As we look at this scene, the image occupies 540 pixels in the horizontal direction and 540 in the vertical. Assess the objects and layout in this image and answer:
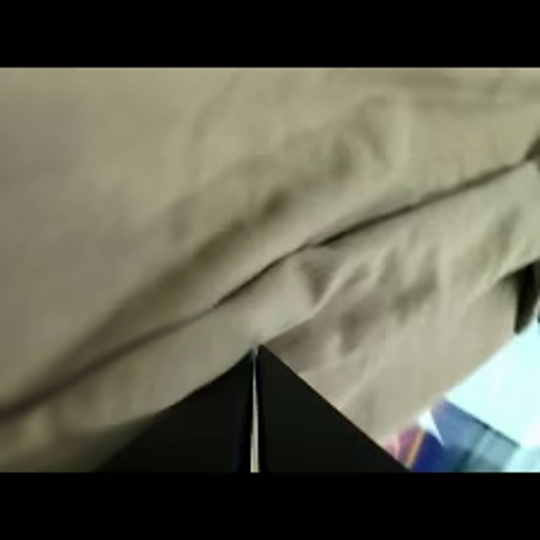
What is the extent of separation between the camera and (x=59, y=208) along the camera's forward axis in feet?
0.417

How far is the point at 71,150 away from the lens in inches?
4.92

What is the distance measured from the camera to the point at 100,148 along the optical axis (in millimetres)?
129

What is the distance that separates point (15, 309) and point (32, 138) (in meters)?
0.037

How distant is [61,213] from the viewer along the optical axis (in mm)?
128

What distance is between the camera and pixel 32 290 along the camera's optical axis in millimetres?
128

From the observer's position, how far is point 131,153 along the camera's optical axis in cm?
13.5

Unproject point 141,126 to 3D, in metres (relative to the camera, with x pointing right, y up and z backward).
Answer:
(-0.026, 0.036, -0.135)

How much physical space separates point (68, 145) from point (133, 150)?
0.016 metres

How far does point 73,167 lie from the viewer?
0.415 feet

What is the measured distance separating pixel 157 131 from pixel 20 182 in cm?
3.5

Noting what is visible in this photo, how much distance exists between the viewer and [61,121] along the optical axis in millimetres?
122

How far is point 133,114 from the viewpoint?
0.436 feet

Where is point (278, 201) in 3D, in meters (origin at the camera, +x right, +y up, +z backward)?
(0.008, 0.024, -0.175)

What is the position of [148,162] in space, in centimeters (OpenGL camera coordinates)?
(-2.5, 2.8, -14.0)
